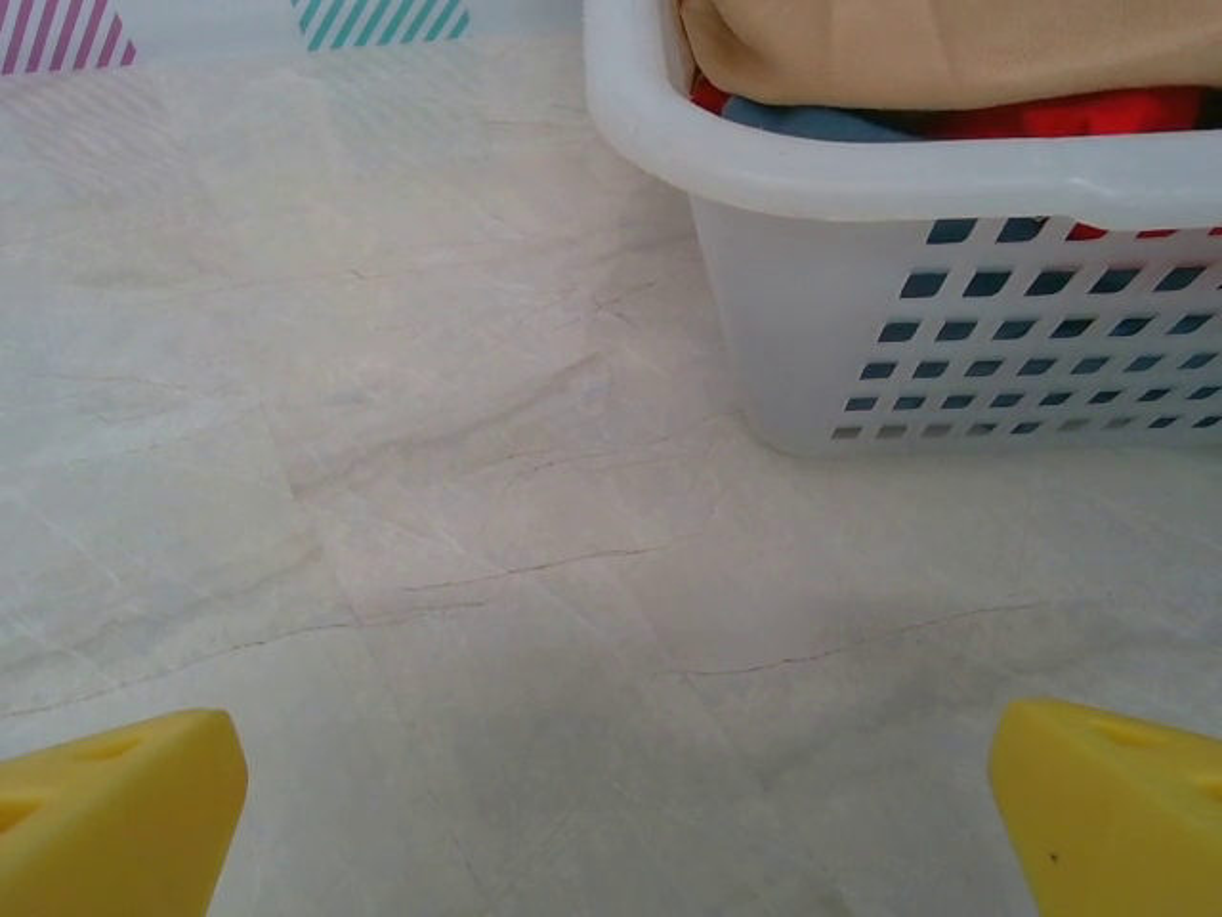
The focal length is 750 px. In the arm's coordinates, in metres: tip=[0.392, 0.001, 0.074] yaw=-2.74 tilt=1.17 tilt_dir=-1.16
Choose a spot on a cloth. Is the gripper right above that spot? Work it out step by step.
Cloth: at (940, 56)
Where the gripper would land: (626, 865)
Gap right in the image ≈ 0.063 m
Gap up in the image ≈ 0.113 m
Image right, in the arm's axes = (cos(yaw), sin(yaw)) = (cos(-2.74), sin(-2.74)) = (-0.920, -0.391)
Image up, in the arm's axes = (-sin(yaw), cos(yaw)) = (0.391, -0.920)
Move = gap right × image right + gap up × image up = 0.063 × (-0.920, -0.391) + 0.113 × (0.391, -0.920) = (-0.014, -0.129) m
Target = tip + move = (0.392, 0.001) + (-0.014, -0.129) = (0.378, -0.128) m
Distance to move = √((-0.014)² + (-0.129)²) = 0.130 m
Lined up (within 0.02 m)? 0.130 ≥ 0.02, so no
